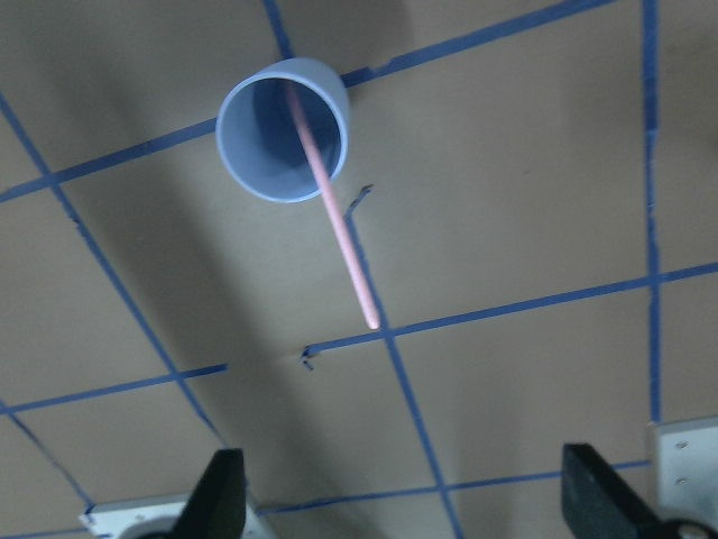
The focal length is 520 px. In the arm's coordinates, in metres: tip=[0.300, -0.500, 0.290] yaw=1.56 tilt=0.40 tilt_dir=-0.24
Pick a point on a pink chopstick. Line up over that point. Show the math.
Pink chopstick: at (320, 173)
Going straight down, the gripper lands at: (409, 163)
Offset right in the image ≈ -0.056 m
Offset up in the image ≈ 0.023 m
Image right, in the arm's axes = (cos(yaw), sin(yaw)) = (cos(1.56), sin(1.56)) = (0.011, 1.000)
Image up, in the arm's axes = (-sin(yaw), cos(yaw)) = (-1.000, 0.011)
Move = offset right · image right + offset up · image up = -0.056 · (0.011, 1.000) + 0.023 · (-1.000, 0.011) = (-0.024, -0.056) m
Target = tip + move = (0.300, -0.500) + (-0.024, -0.056) = (0.276, -0.556) m
Distance to move = √((-0.024)² + (-0.056)²) = 0.061 m
Already lined up (within 0.02 m)? 0.061 ≥ 0.02, so no
